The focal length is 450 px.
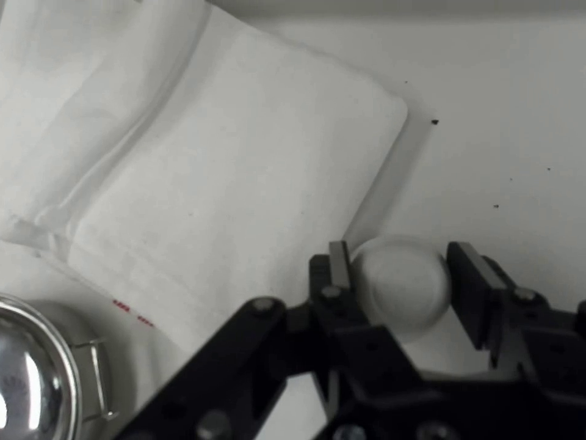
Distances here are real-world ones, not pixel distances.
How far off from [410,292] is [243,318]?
63 millimetres

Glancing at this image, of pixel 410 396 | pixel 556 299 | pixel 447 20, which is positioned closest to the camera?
pixel 410 396

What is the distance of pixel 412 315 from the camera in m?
0.150

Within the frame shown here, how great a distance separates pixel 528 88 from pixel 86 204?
0.213 meters

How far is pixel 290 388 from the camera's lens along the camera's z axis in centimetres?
21.0

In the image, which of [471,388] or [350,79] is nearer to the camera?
[471,388]

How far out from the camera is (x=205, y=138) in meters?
0.208

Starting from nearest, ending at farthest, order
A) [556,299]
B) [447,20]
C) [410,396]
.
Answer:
[410,396], [556,299], [447,20]

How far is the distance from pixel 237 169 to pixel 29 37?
13.3 centimetres

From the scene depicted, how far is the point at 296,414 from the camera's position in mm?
208

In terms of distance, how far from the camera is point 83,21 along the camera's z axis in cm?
23.1

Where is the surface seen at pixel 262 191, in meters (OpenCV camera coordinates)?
(-0.013, -0.012, 0.198)

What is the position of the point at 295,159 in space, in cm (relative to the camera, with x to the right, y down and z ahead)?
(0.1, -2.7, 19.9)

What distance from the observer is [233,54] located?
213mm

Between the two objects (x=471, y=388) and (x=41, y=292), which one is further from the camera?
(x=41, y=292)

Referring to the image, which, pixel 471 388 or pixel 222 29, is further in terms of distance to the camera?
pixel 222 29

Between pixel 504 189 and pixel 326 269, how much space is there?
4.20 inches

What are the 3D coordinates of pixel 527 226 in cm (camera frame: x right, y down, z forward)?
(10.8, 0.3, 20.1)

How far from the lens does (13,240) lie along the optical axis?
20.7 cm

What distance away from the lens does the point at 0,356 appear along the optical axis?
0.195 meters

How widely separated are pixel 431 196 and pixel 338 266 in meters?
0.085

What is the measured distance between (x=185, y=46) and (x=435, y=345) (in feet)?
0.592

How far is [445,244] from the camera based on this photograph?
8.12 inches
